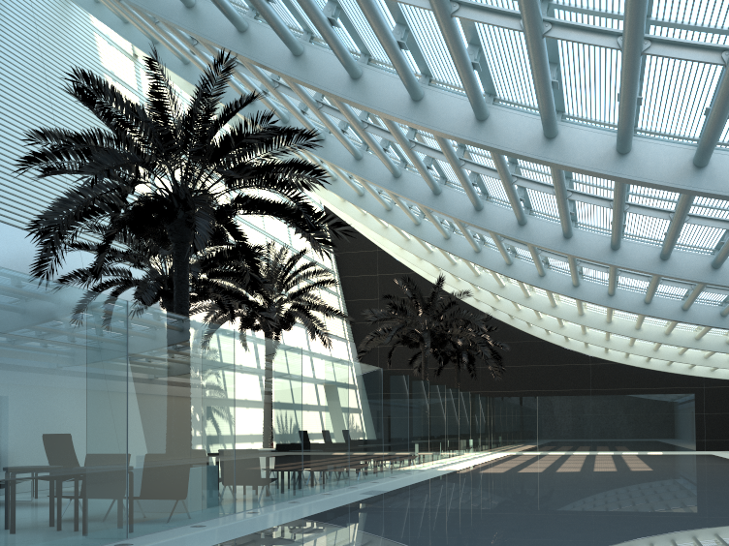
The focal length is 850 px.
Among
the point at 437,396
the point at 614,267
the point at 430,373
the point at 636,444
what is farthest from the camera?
the point at 430,373

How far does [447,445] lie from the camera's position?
28227 millimetres

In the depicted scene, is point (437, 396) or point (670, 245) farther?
point (437, 396)

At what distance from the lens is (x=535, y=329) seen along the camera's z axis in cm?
4101

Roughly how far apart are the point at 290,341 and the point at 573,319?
1157 cm

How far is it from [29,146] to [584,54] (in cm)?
1497

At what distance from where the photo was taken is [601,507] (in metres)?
12.5

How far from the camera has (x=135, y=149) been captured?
12467 mm

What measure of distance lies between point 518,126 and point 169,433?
6023mm

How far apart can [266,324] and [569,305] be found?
418 inches

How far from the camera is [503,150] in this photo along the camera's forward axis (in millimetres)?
11556

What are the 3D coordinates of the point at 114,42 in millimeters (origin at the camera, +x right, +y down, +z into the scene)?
(-7485, -6830, 26789)

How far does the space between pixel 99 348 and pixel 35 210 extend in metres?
12.2

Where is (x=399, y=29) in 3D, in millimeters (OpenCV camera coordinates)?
(428, -2873, 10642)

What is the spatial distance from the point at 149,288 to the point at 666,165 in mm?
11982

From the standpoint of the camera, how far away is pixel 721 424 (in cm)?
3842

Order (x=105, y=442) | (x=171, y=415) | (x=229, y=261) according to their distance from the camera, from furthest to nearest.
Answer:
(x=229, y=261), (x=171, y=415), (x=105, y=442)

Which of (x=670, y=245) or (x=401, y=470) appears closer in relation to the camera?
(x=670, y=245)

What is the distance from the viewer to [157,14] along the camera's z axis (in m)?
13.4

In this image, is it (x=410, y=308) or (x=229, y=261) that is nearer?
(x=229, y=261)

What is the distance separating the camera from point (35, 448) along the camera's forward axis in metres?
7.70

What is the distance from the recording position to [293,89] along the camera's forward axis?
15.0 metres

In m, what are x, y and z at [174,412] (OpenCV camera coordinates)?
(-2.33, 1.72, 10.28)
